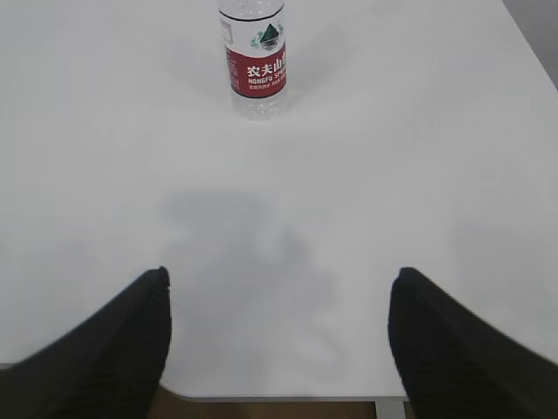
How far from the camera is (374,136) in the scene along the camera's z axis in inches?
19.11

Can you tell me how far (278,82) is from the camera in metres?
0.478

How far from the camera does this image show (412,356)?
0.332ft

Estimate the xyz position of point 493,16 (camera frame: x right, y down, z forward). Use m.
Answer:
(0.303, -0.253, 0.614)

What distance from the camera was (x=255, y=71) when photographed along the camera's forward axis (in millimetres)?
453

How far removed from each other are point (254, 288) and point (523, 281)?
23.3cm

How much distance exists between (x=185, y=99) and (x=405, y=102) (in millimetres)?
272

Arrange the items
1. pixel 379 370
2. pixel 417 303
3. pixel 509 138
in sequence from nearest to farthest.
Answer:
pixel 417 303
pixel 379 370
pixel 509 138

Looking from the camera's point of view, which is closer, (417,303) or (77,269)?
(417,303)

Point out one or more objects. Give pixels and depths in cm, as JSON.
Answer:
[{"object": "bottle", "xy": [255, 59], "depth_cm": 44.1}]

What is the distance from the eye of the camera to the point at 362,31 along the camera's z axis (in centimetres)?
60.5

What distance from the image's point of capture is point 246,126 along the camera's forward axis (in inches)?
19.95

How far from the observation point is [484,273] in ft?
1.240

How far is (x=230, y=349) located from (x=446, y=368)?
0.927 feet

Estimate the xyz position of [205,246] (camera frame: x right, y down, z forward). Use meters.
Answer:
(-0.072, 0.050, 0.407)

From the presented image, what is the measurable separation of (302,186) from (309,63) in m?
0.206

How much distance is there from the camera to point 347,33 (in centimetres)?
60.4
